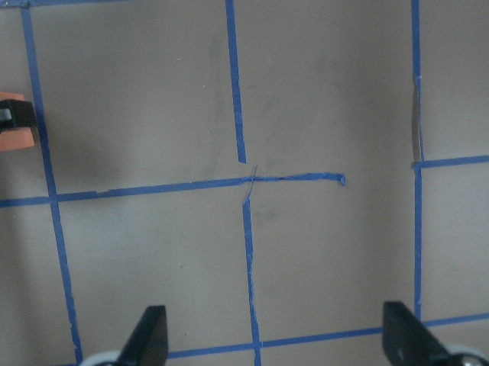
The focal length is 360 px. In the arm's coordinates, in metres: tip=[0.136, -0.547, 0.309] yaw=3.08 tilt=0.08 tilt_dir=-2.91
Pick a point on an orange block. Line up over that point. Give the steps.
Orange block: at (16, 139)
Going straight down, the gripper lands at: (238, 209)
Offset right in the picture ~ -0.246 m
Offset up in the picture ~ 0.095 m
Picture right, in the arm's axes = (cos(yaw), sin(yaw)) = (cos(3.08), sin(3.08)) = (-0.998, 0.062)
Picture up, in the arm's axes = (-sin(yaw), cos(yaw)) = (-0.062, -0.998)
Move = offset right * picture right + offset up * picture up = -0.246 * (-0.998, 0.062) + 0.095 * (-0.062, -0.998) = (0.240, -0.110) m
Goal = tip + move = (0.136, -0.547) + (0.240, -0.110) = (0.376, -0.657) m
Length of the move = sqrt(0.240**2 + (-0.110)**2) = 0.264 m
Lined up to begin with (within 0.02 m)? 0.264 >= 0.02, so no
